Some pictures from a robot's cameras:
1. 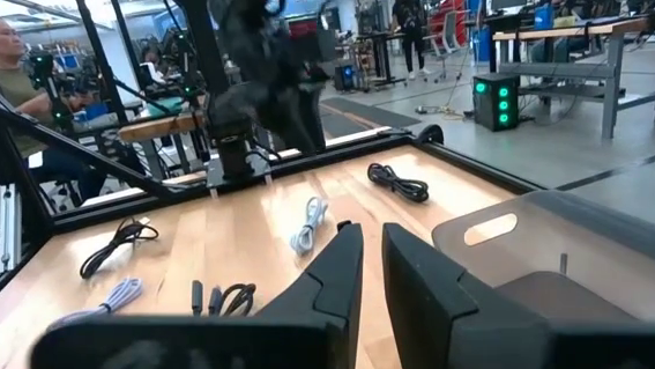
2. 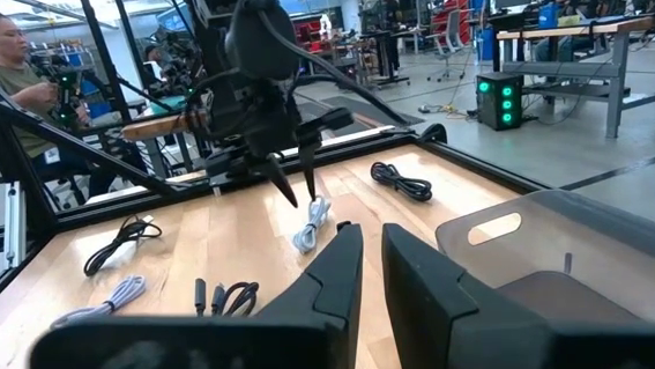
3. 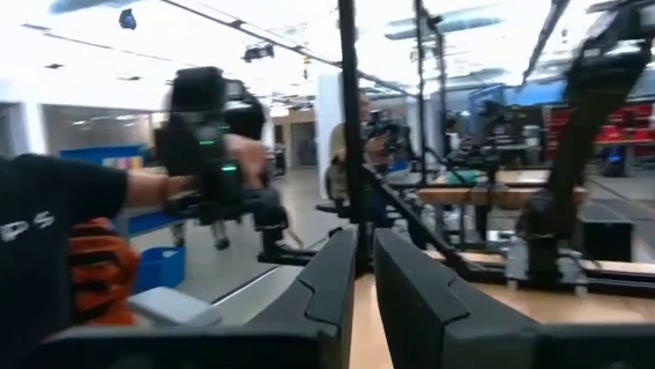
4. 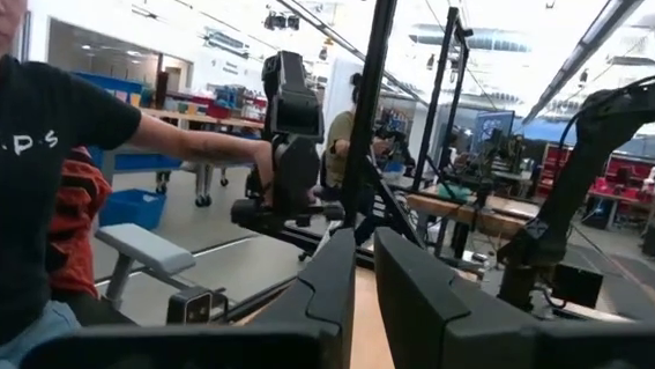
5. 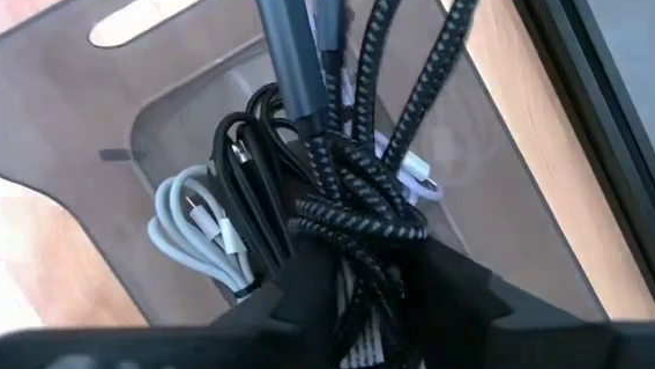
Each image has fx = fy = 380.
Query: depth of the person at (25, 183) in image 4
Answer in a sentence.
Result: It's 50.0 cm away.
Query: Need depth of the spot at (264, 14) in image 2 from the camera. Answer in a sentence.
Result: It's about 34.2 cm away.
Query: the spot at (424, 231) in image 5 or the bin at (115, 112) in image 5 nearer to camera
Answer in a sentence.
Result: The spot at (424, 231) in image 5 is the nearer one.
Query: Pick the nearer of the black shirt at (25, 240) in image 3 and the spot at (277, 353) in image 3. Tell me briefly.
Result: The spot at (277, 353) in image 3, it seems.
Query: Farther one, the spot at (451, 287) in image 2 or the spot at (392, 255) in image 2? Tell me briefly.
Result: The spot at (392, 255) in image 2, by depth.
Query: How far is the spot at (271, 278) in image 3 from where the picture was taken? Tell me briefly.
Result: Roughly 332.2 cm from the viewpoint.
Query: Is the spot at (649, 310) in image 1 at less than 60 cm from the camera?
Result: yes
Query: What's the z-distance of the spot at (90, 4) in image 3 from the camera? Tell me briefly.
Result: Depth: 356.9 cm.
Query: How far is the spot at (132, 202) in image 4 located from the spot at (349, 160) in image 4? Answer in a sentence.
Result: It's about 293.5 cm.
